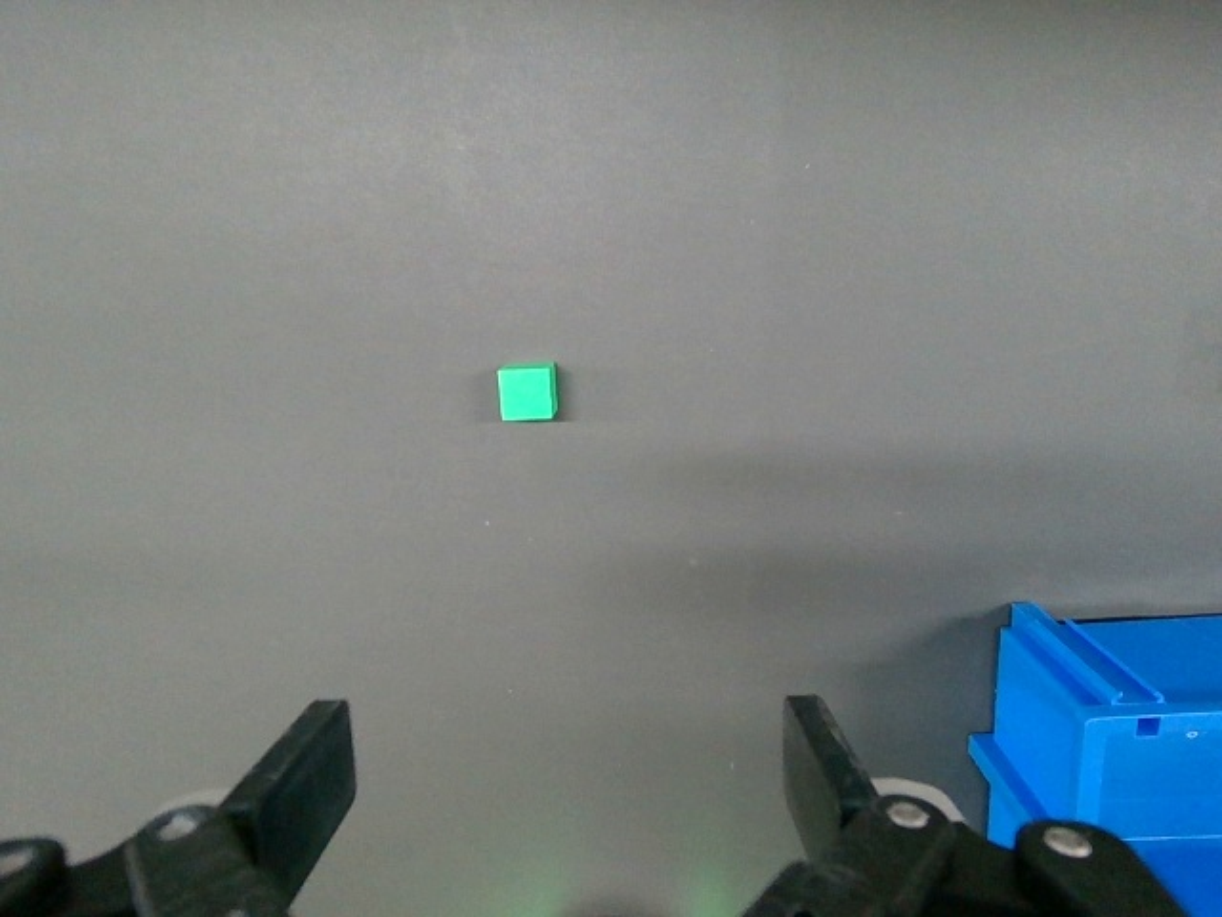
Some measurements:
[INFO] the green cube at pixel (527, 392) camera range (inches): 20
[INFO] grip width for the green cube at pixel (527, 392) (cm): 4
